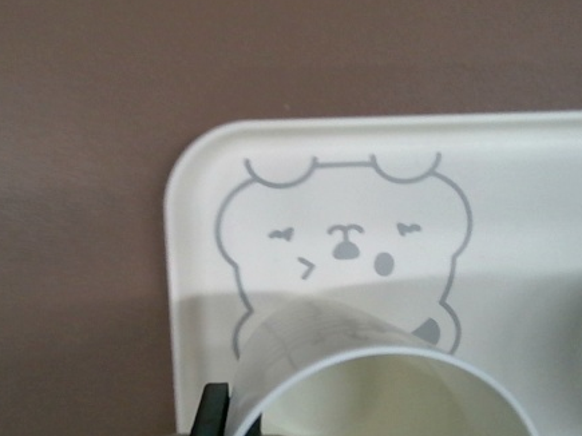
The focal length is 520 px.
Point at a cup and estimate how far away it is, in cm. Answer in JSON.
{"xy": [335, 379], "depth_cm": 20.8}
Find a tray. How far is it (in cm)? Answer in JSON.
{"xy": [519, 238], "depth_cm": 21.4}
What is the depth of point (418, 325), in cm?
21.6
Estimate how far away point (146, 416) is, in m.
0.218
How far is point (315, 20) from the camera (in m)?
0.206
